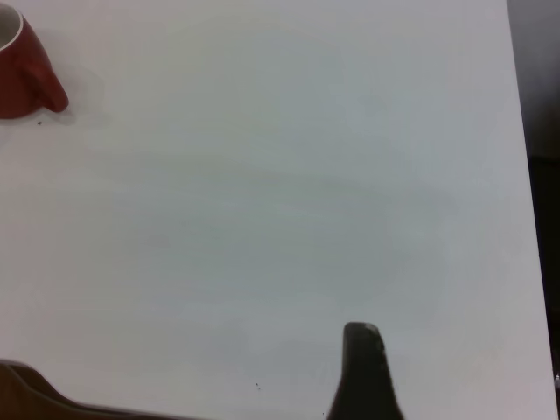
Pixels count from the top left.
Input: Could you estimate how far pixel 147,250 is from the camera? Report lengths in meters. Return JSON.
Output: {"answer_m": 0.501}
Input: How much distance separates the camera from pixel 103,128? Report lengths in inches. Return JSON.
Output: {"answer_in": 22.2}
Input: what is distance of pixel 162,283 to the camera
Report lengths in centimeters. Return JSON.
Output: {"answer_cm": 48.6}
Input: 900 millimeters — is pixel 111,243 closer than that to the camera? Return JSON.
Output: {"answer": true}
